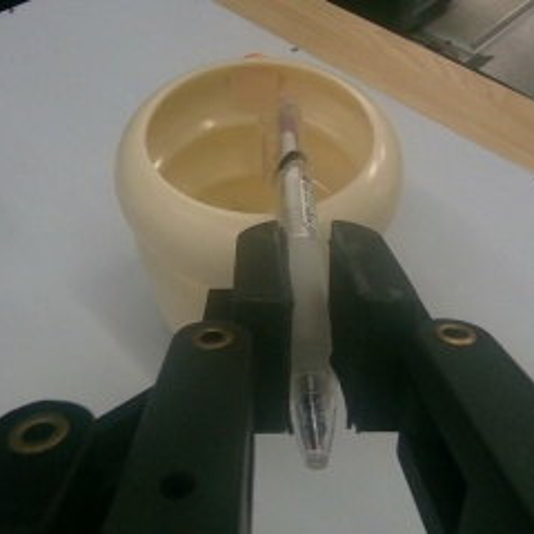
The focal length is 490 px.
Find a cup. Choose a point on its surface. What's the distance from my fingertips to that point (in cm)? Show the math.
Where the fingertips would meet: at (308, 294), depth ≈ 11.2 cm
Cup: at (230, 87), depth ≈ 19.6 cm
Ahead = object depth - fingertip depth = 19.6 - 11.2 = 8.4 cm
Right of the fingertips ≈ -2.5 cm
Down from the fingertips ≈ -7.9 cm
Total distance = √(ahead² + right² + down²) = √(8.4² + (-2.5)² + (-7.9)²) = 11.8 cm
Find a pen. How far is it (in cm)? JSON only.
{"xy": [312, 372], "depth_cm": 9.5}
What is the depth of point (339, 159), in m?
0.204
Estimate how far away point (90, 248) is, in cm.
25.9
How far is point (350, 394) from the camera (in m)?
0.084
